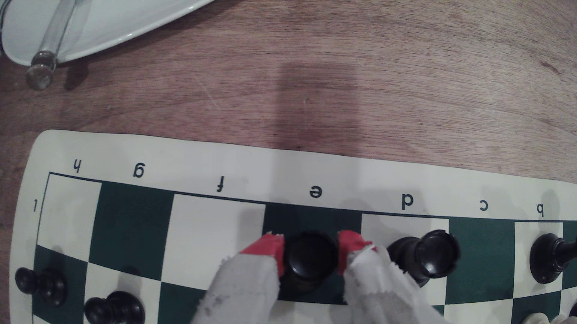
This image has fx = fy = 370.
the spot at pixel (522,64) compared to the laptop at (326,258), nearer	laptop not found
the spot at pixel (170,215) depth estimate	0.138 m
dark green square visible	true
range to the spot at pixel (74,149)	0.146 m
